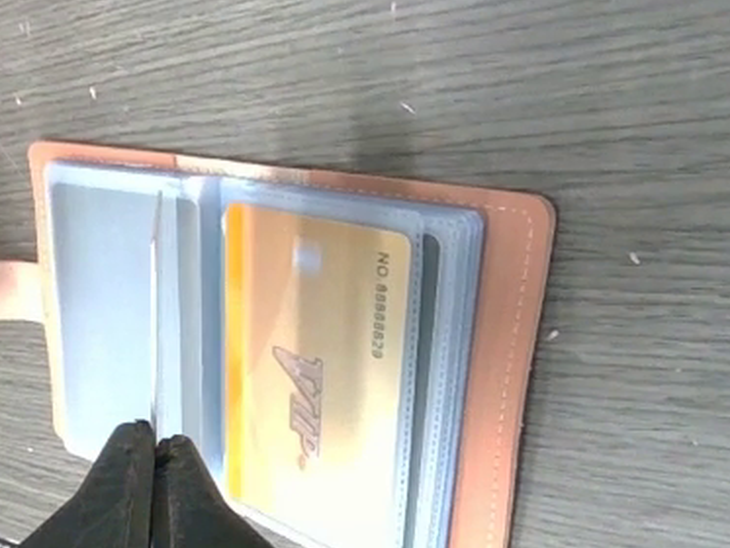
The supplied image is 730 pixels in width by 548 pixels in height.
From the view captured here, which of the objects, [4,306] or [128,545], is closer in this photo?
[128,545]

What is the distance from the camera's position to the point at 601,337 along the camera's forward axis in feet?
0.625

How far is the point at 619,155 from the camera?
0.594 ft

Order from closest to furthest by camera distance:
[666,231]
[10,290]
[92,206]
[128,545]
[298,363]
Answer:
[128,545], [666,231], [298,363], [92,206], [10,290]

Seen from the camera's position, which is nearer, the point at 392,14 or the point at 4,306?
the point at 392,14

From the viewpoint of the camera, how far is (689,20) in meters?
0.171

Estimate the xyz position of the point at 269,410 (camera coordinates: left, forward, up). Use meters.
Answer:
(0.025, 0.220, -0.036)

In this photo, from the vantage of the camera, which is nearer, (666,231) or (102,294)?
(666,231)

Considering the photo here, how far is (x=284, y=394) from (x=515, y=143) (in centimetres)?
8.1

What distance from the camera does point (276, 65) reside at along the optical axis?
212 millimetres

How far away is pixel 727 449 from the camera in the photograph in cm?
18.4

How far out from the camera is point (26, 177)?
26.6 centimetres

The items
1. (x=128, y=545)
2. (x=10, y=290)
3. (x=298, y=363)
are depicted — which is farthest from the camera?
(x=10, y=290)

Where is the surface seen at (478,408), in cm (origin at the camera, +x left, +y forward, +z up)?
(-2.5, 20.0, -3.1)

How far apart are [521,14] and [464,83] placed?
0.055ft

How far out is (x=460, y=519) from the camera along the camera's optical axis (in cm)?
20.7

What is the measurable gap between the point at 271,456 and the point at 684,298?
104 millimetres

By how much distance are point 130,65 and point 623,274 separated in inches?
5.45

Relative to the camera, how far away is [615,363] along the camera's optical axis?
19.0 centimetres

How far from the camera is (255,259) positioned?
0.212 metres

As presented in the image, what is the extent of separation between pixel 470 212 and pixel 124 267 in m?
0.100

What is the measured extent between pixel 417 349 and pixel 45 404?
0.159 meters

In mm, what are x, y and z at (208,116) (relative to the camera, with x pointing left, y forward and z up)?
(42, 225, 42)
